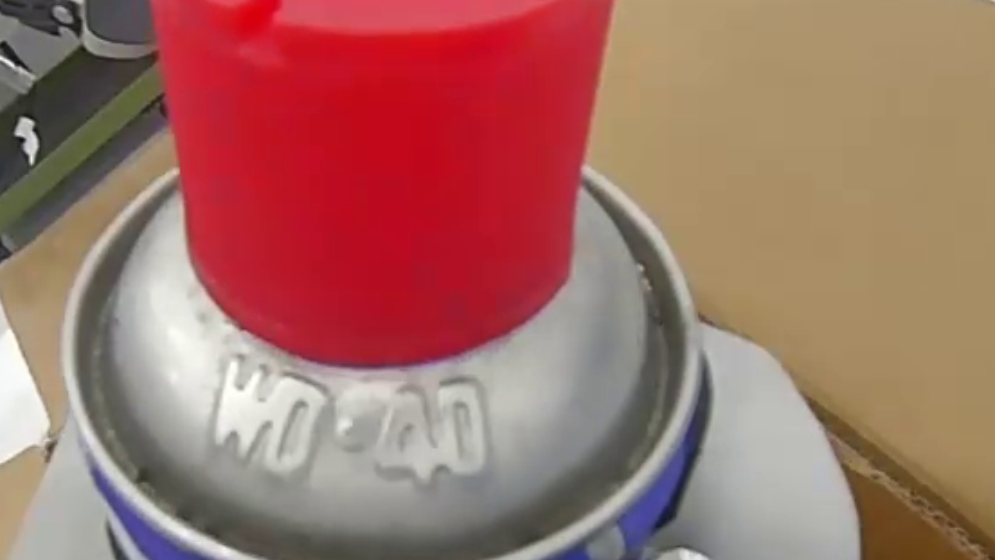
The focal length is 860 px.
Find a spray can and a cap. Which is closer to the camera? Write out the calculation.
Spray can: pixel (387, 371), depth ≈ 7.5 cm
Cap: pixel (378, 20), depth ≈ 5.4 cm
Compare the depths: 5.4 < 7.5
Closer: cap
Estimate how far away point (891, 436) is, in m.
0.235
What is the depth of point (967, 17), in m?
0.235
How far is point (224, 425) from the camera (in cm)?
7.7
